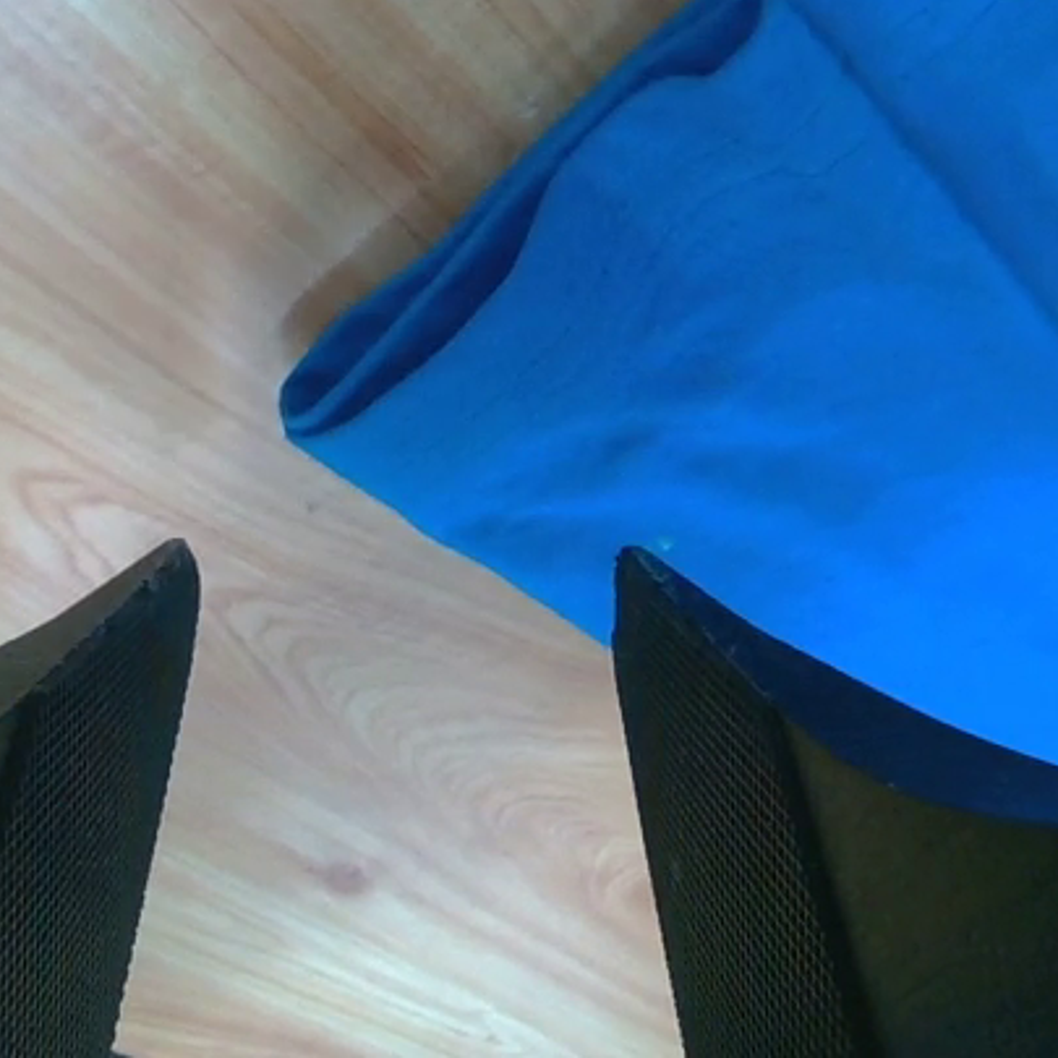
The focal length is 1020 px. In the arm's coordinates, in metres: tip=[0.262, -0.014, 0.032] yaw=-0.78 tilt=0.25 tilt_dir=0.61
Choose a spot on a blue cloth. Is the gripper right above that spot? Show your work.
Blue cloth: pixel (842, 314)
Where the gripper would land: (398, 518)
Error right in the picture ≈ 0.065 m
Error up in the picture ≈ 0.033 m
Picture right, in the arm's axes = (cos(yaw), sin(yaw)) = (cos(-0.78), sin(-0.78)) = (0.711, -0.703)
Picture up, in the arm's axes = (-sin(yaw), cos(yaw)) = (0.703, 0.711)
Move = error right × picture right + error up × picture up = 0.065 × (0.711, -0.703) + 0.033 × (0.703, 0.711) = (0.069, -0.022) m
Goal = tip + move = (0.262, -0.014) + (0.069, -0.022) = (0.331, -0.036) m
Length of the move = √(0.069² + (-0.022)²) = 0.072 m
Lined up (within 0.02 m)? 0.072 ≥ 0.02, so no
